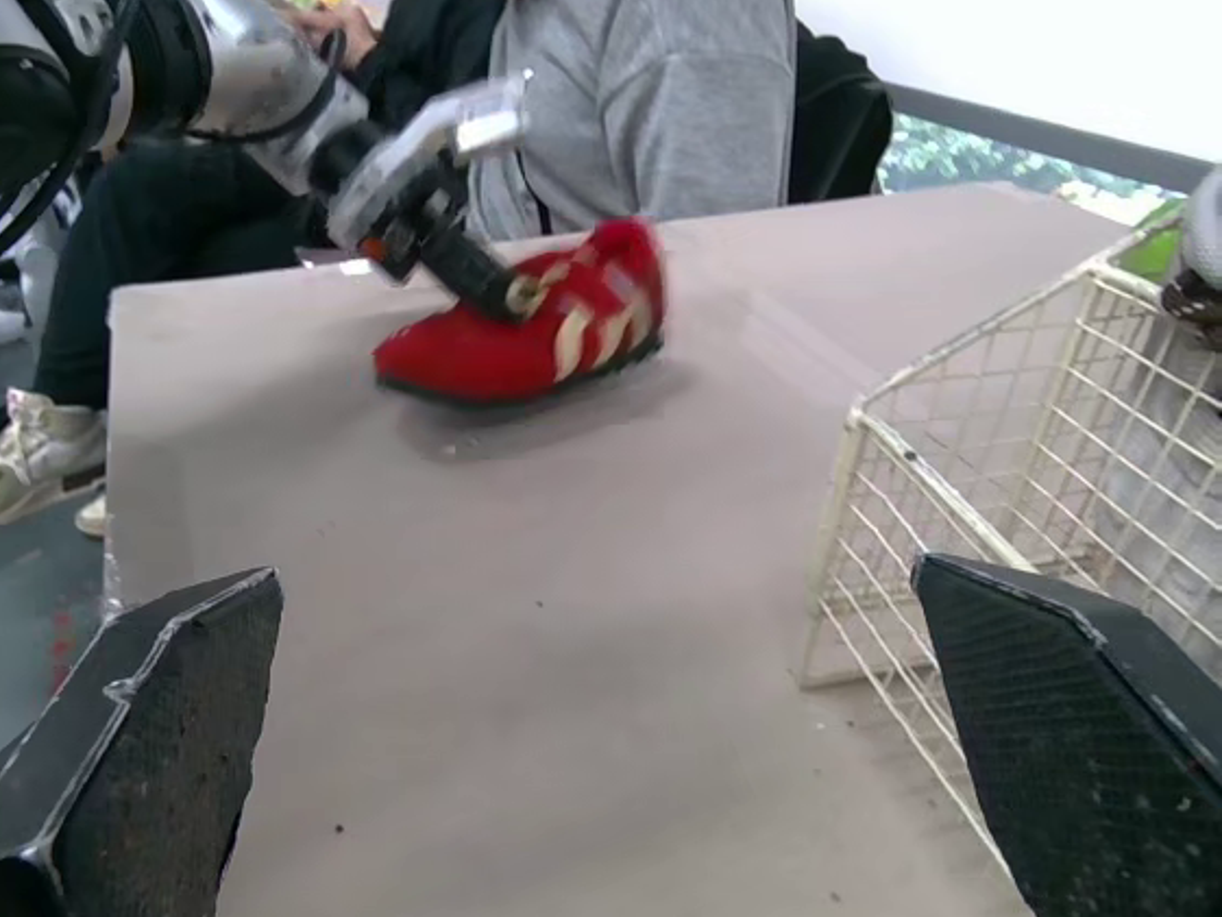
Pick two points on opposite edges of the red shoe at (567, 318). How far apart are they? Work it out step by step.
True size ≈ 14.5 cm
Endpoints: (409, 393), (661, 274)
Size in pixels = √((661 - 409)² + (393 - 274)²) = 279 px
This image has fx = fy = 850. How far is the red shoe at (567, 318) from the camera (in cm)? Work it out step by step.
Distance = focal length × true size / size in pixels = 850 × 14.5 / 279 = 44.2 cm
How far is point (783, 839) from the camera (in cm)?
23.0
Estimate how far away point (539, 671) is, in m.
0.279
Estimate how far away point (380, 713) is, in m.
0.266
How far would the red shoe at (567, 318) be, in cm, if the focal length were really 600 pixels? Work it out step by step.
Distance = focal length × true size / size in pixels = 600 × 14.5 / 279 = 31.2 cm
